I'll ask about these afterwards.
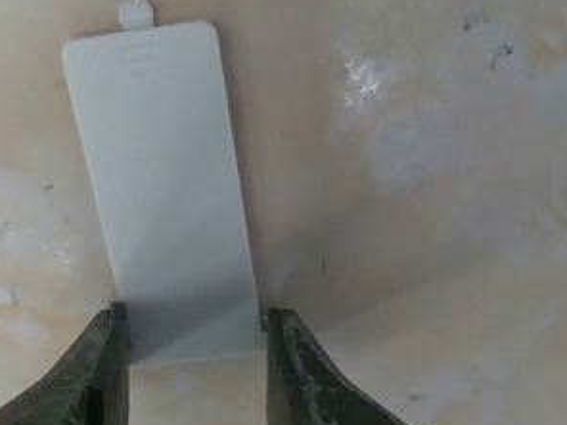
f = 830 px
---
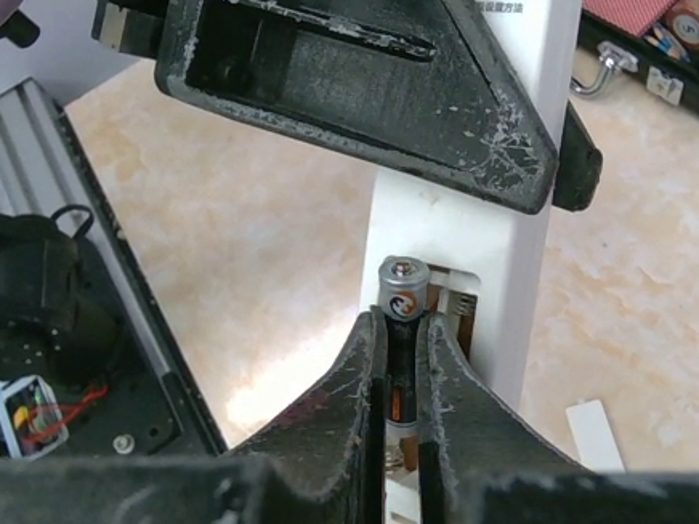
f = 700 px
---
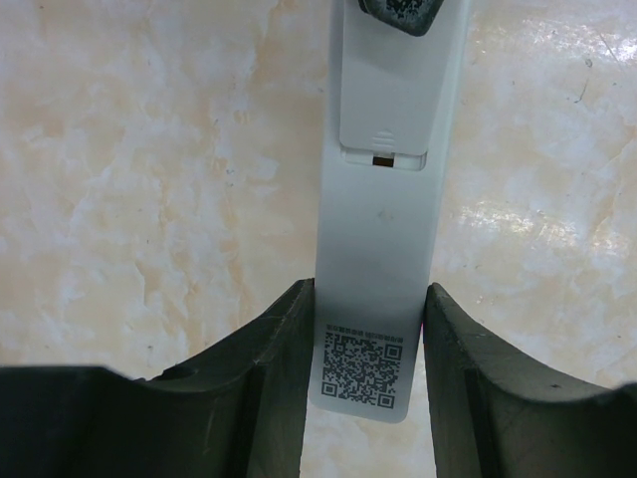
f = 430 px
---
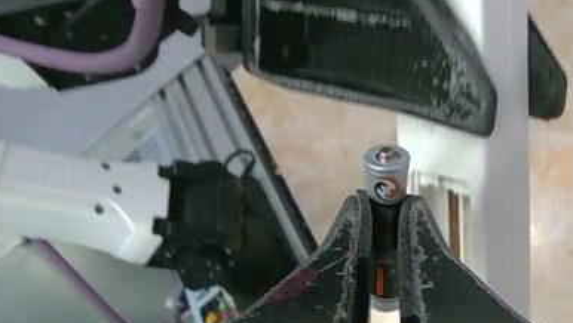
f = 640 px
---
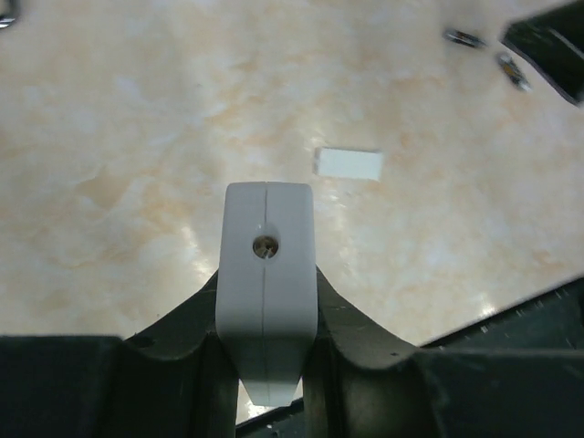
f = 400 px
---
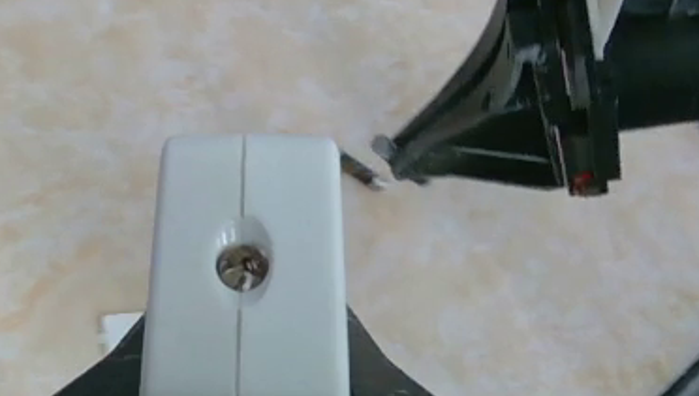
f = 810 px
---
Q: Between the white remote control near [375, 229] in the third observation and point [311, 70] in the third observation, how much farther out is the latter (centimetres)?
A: 10.3
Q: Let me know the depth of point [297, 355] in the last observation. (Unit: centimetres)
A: 7.8
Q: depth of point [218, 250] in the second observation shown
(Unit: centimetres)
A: 56.6
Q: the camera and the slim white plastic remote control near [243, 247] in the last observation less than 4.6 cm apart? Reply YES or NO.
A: NO
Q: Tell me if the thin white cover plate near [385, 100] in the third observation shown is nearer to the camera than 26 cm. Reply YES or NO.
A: YES
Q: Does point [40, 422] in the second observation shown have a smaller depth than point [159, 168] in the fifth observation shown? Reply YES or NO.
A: NO
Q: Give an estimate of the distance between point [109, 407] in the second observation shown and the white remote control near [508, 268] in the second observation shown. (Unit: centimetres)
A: 44.9
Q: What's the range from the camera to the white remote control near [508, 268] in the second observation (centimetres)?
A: 13.6
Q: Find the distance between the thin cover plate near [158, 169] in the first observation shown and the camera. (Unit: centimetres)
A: 13.5
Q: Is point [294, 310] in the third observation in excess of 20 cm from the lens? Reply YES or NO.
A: NO
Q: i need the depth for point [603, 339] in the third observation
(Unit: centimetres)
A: 21.5
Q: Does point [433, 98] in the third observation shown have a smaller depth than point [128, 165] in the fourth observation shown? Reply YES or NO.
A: YES
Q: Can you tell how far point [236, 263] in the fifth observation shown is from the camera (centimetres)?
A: 8.2
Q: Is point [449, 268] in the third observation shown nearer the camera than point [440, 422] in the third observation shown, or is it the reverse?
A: point [440, 422] in the third observation shown
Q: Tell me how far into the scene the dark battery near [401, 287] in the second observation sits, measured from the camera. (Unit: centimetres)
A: 14.0
